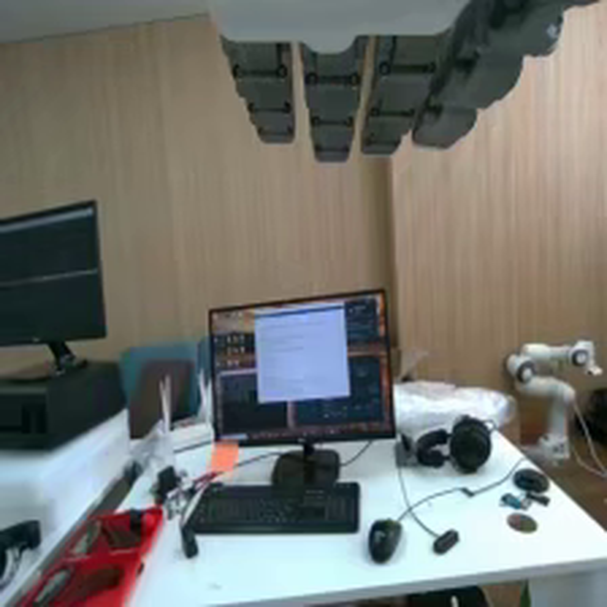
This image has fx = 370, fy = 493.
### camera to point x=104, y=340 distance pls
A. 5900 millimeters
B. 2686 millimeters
B

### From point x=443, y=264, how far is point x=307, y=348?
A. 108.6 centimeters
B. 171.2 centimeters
B

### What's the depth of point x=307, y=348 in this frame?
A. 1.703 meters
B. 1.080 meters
B

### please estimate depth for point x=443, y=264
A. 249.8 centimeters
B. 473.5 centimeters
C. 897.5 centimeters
A

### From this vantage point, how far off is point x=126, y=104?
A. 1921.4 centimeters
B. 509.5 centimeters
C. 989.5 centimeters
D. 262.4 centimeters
D

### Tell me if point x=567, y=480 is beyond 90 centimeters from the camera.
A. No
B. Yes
B

